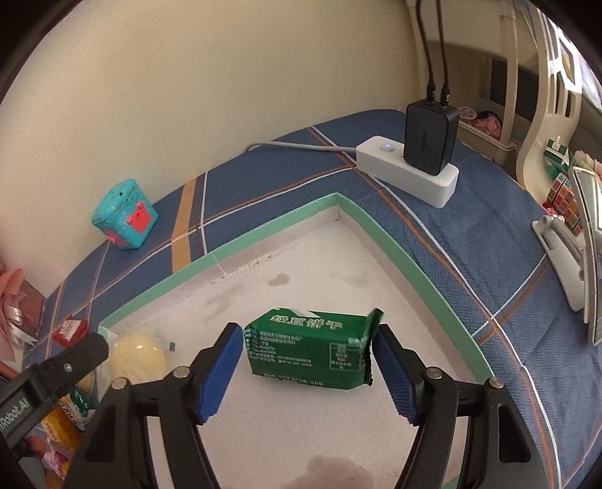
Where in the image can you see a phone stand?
(568, 260)

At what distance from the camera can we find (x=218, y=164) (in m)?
0.358

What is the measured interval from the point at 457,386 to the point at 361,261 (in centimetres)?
13.2

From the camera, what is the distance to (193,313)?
0.627 feet

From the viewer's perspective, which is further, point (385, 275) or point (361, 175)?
point (361, 175)

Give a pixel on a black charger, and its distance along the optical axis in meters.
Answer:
(415, 162), 0.191 meters

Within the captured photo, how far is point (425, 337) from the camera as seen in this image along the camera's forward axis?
0.451 ft

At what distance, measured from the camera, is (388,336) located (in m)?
0.095

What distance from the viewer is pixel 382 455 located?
101 millimetres

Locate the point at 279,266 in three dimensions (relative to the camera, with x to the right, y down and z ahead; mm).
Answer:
(-22, 1, 199)

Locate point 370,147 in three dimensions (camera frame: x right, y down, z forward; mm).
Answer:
(76, -135, 234)

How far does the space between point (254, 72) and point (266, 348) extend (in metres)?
0.381

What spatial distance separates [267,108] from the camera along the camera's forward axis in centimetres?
31.8

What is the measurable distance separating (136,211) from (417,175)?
363mm

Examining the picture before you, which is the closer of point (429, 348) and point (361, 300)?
point (429, 348)

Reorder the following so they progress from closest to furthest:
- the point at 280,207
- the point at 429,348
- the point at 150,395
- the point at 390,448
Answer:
the point at 150,395, the point at 390,448, the point at 429,348, the point at 280,207

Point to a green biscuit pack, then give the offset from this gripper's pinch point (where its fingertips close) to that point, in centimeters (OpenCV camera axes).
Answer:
(310, 348), offset (0.2, 0.4, -2.3)

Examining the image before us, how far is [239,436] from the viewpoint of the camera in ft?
0.407

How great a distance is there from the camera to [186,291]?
19.9 centimetres
